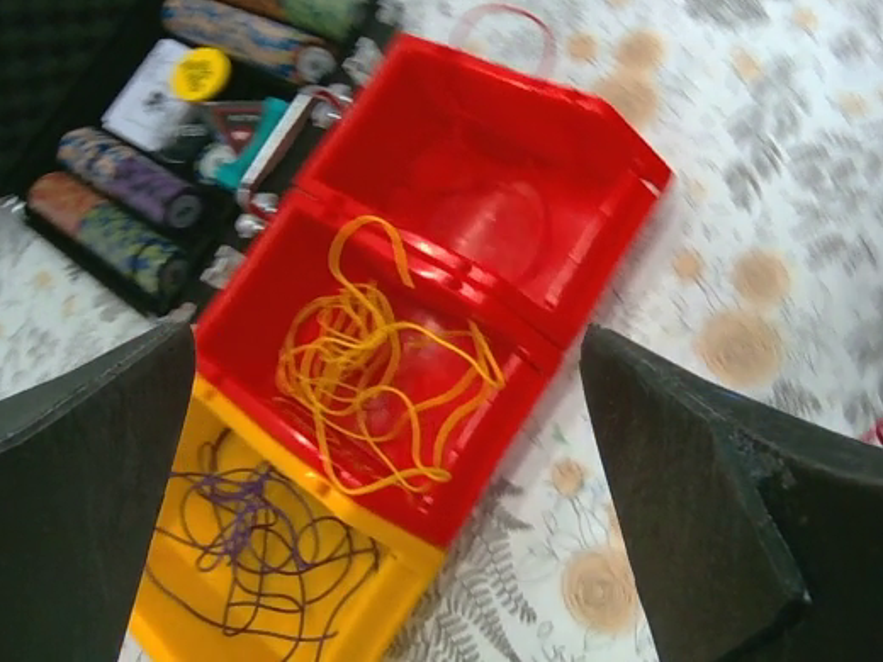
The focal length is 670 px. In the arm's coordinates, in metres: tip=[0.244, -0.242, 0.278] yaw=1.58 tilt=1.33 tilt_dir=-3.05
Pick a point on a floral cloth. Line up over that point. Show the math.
Floral cloth: at (753, 0)
Going straight down, the gripper lands at: (534, 480)
Error right in the image ≈ 0.168 m
Error up in the image ≈ 0.289 m
Image right, in the arm's axes = (cos(yaw), sin(yaw)) = (cos(1.58), sin(1.58)) = (-0.009, 1.000)
Image up, in the arm's axes = (-sin(yaw), cos(yaw)) = (-1.000, -0.009)
Move = error right × image right + error up × image up = 0.168 × (-0.009, 1.000) + 0.289 × (-1.000, -0.009) = (-0.291, 0.165) m
New position = tip + move = (0.244, -0.242) + (-0.291, 0.165) = (-0.047, -0.077) m
Distance to move = √((-0.291)² + 0.165²) = 0.335 m
Lined up to begin with (within 0.02 m)? 0.335 ≥ 0.02, so no
